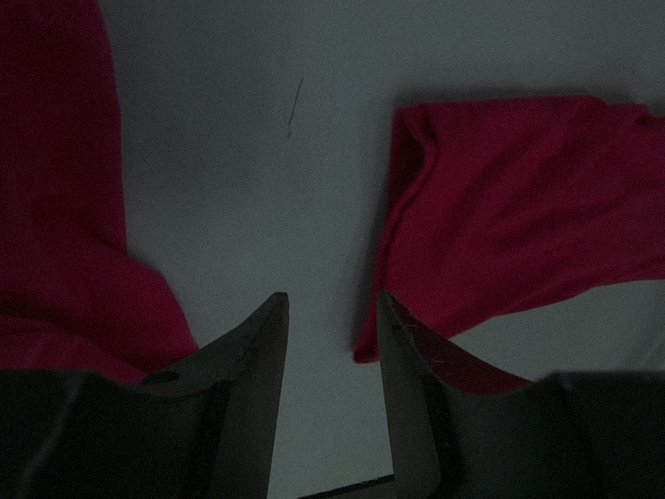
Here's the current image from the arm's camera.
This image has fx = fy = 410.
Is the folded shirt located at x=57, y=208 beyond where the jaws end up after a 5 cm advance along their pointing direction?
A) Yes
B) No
B
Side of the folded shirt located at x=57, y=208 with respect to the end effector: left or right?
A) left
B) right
A
